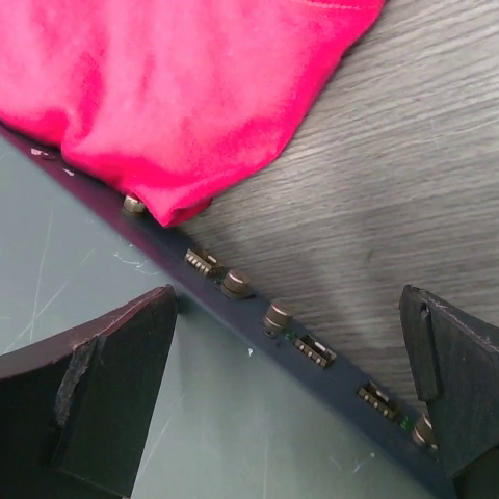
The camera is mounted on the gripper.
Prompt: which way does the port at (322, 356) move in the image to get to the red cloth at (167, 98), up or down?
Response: up

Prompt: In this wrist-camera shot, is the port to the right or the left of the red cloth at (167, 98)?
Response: right

